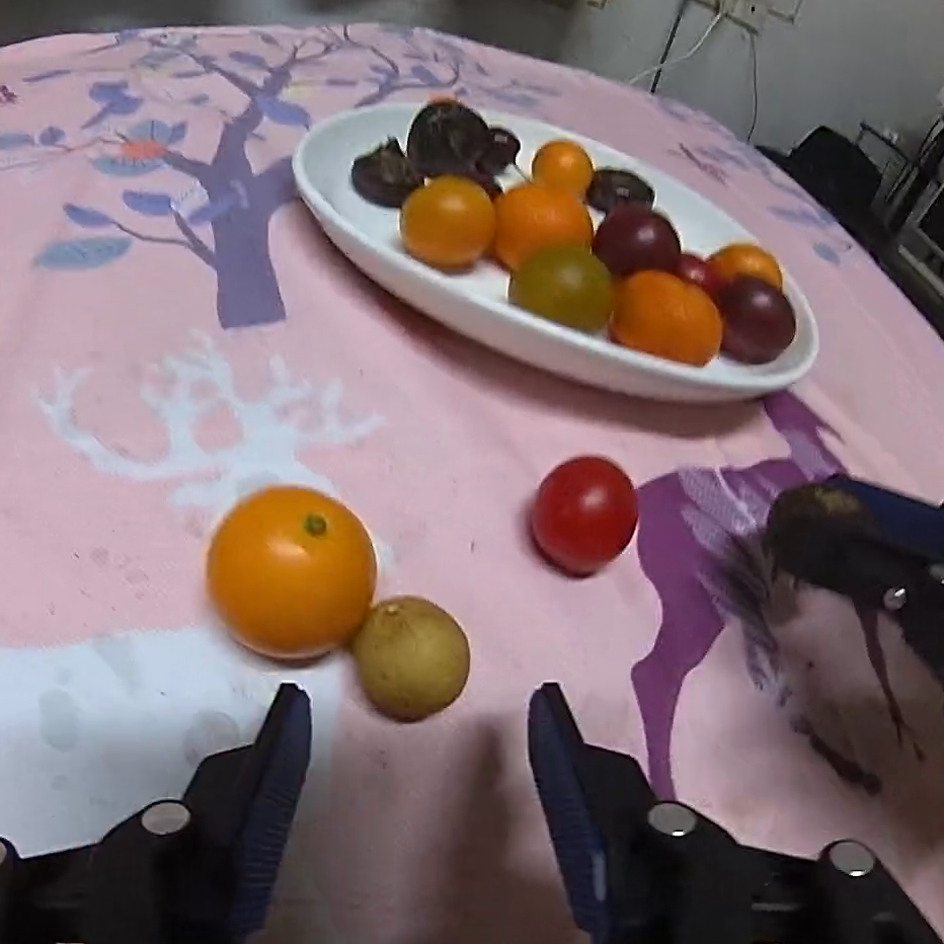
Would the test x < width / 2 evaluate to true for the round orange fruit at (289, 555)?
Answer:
yes
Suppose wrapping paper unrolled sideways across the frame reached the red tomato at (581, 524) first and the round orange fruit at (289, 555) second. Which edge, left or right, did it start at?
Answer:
right
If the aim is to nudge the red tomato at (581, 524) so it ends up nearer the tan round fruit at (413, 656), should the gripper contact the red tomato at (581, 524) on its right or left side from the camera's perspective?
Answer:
right
